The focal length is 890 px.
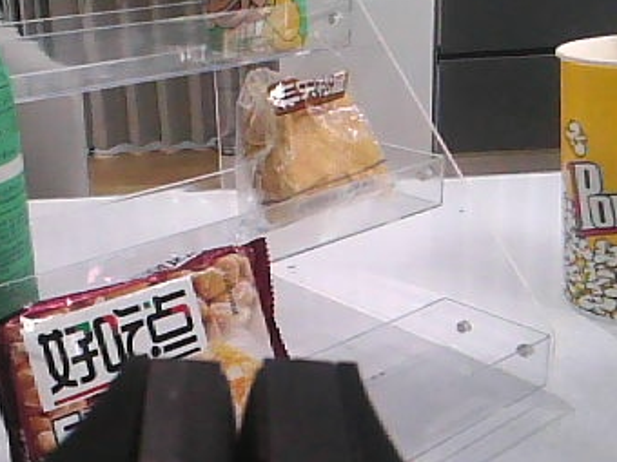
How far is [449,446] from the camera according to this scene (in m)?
0.48

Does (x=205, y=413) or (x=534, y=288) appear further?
(x=534, y=288)

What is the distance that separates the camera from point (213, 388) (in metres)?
0.11

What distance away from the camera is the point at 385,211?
52.8 cm

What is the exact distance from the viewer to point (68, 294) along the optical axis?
14.97 inches

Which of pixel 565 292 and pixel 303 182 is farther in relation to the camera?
pixel 565 292

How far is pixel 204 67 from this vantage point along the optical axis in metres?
0.51

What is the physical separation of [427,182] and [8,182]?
0.890 ft

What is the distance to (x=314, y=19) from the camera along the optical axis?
0.56 meters

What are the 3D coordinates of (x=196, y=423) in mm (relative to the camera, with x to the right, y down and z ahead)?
(-13, 22, 99)

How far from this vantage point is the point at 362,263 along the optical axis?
0.73m

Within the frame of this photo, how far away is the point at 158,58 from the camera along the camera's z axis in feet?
1.58

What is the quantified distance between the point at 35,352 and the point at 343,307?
0.34 meters

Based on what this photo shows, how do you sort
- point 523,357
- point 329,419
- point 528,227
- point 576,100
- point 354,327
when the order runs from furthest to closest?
point 528,227, point 354,327, point 576,100, point 523,357, point 329,419

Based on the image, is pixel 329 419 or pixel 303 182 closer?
pixel 329 419

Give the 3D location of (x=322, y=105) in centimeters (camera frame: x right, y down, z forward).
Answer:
(0.7, -7.0, 49.8)

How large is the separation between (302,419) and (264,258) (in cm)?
32.5

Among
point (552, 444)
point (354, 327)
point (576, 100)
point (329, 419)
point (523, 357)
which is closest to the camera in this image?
point (329, 419)

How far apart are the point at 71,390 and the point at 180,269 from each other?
0.07 m

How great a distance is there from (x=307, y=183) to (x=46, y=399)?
205 mm

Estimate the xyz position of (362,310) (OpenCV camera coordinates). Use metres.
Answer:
(0.039, 0.058, 0.650)

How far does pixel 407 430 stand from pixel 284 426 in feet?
1.36

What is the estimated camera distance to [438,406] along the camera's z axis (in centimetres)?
52.0
